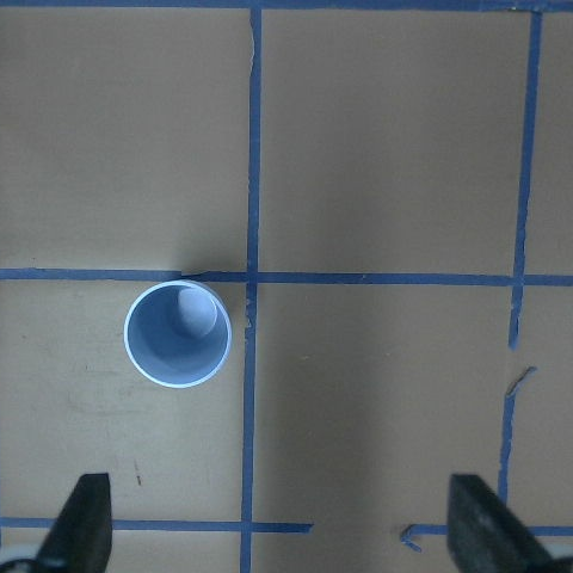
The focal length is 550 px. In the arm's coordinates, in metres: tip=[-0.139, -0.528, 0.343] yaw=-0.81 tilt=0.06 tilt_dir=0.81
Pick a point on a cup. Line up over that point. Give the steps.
Cup: pixel (177, 333)
Where the gripper would land: (250, 330)
Gap right in the picture ≈ -0.068 m
Gap up in the picture ≈ -0.002 m
Picture right, in the arm's axes = (cos(yaw), sin(yaw)) = (cos(-0.81), sin(-0.81)) = (0.689, -0.724)
Picture up, in the arm's axes = (-sin(yaw), cos(yaw)) = (0.724, 0.689)
Move = gap right · picture right + gap up · picture up = -0.068 · (0.689, -0.724) + (-0.002) · (0.724, 0.689) = (-0.048, 0.048) m
Goal = tip + move = (-0.139, -0.528) + (-0.048, 0.048) = (-0.187, -0.480) m
Length of the move = √((-0.048)² + 0.048²) = 0.068 m
Lined up before the move (within 0.02 m)? 0.068 ≥ 0.02, so no
